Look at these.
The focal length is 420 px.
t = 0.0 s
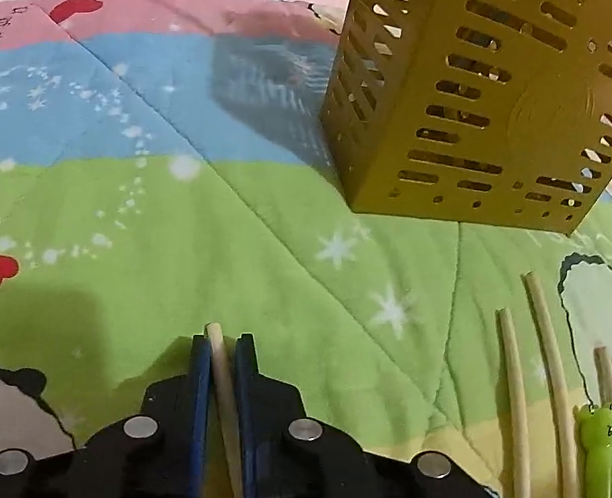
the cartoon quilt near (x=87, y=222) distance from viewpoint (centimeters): 13
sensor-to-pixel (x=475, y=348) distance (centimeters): 14
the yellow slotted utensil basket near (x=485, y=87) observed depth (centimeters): 13
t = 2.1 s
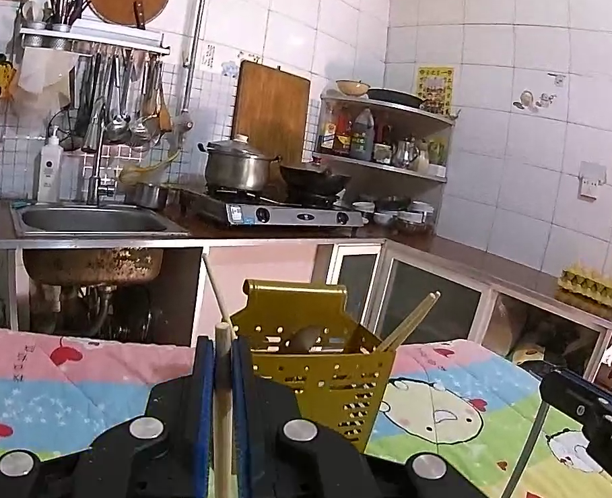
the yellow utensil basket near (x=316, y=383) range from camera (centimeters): 34
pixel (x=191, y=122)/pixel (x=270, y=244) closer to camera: pixel (x=270, y=244)
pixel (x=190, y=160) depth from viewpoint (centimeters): 169
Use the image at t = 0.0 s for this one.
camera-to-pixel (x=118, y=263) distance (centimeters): 13
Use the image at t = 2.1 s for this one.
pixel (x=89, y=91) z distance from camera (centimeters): 128
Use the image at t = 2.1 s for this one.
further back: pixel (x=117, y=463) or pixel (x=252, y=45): pixel (x=252, y=45)
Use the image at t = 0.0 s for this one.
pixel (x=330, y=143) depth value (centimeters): 19
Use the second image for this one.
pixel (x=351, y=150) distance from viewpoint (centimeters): 217
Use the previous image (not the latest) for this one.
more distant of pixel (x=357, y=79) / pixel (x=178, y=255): pixel (x=357, y=79)
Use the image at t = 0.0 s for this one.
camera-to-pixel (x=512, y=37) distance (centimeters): 12
